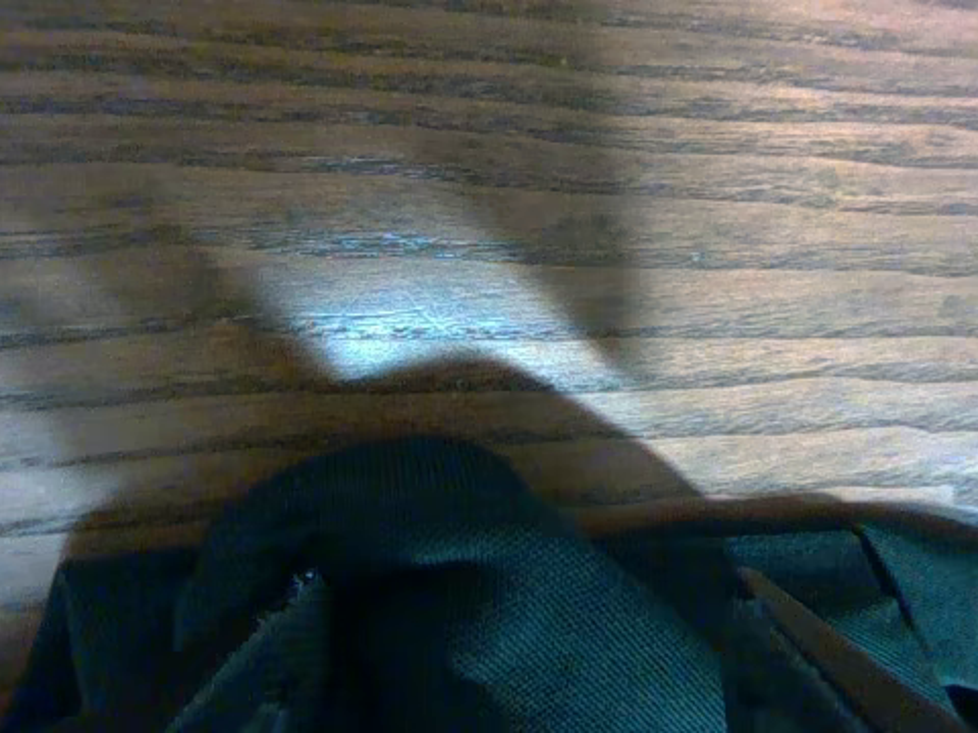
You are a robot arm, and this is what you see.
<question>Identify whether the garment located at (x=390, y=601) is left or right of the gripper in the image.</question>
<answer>left</answer>
